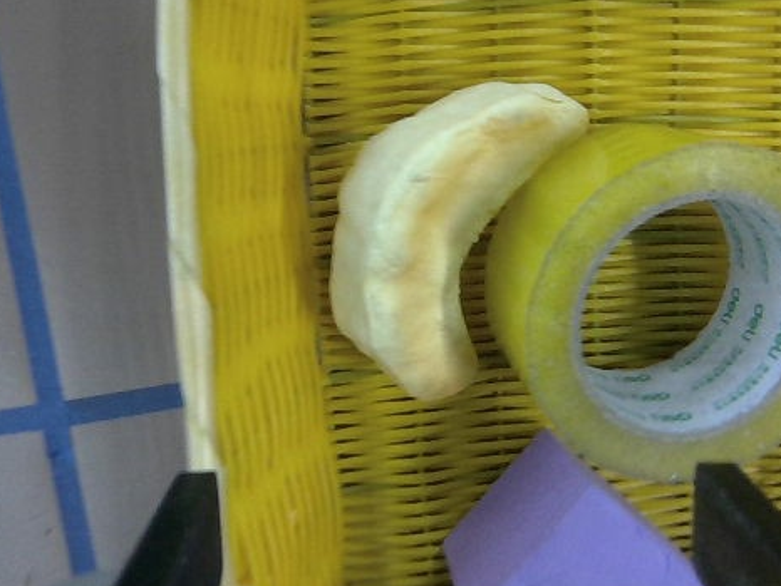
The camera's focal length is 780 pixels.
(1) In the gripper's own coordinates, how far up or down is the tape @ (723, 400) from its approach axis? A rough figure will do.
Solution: 21 millimeters down
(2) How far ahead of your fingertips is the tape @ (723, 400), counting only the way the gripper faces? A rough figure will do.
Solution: around 103 millimeters
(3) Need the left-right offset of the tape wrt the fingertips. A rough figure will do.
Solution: 99 millimeters to the right
